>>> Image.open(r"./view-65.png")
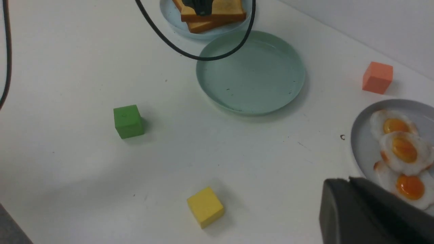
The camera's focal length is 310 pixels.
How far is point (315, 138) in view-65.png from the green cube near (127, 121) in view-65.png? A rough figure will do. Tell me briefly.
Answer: About 0.29 metres apart.
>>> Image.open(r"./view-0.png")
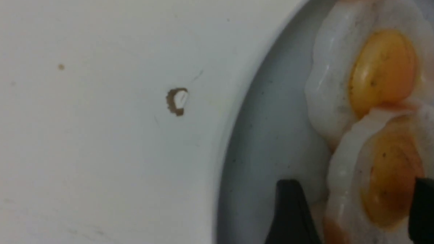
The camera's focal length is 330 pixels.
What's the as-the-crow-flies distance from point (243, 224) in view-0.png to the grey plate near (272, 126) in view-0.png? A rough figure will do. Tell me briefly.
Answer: Looks like 0.04 metres.
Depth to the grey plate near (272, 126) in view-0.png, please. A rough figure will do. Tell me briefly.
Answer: Somewhere near 0.12 metres.
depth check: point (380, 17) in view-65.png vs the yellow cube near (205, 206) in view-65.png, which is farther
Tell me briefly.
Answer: point (380, 17) in view-65.png
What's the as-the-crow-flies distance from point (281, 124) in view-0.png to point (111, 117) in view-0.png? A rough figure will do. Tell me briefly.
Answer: The distance is about 0.06 metres.
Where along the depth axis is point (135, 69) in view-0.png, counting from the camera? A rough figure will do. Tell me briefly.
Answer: I'd estimate 0.11 metres.
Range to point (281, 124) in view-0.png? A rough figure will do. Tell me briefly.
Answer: Roughly 0.12 metres.
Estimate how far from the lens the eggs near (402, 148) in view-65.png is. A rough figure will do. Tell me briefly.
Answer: That's 0.45 metres.
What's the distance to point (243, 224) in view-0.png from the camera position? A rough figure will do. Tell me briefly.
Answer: I'd say 0.12 metres.
